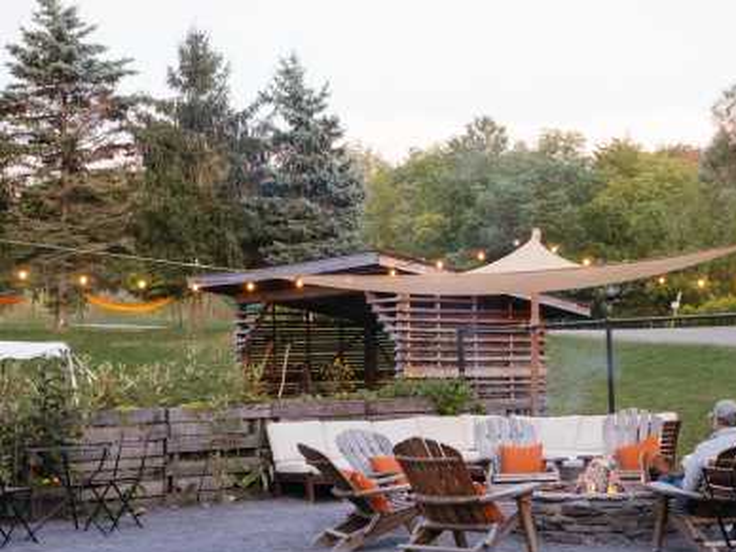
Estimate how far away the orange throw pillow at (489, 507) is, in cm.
824.2
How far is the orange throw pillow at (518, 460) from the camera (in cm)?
1032.0
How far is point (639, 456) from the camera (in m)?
10.094
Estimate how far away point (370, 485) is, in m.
8.953
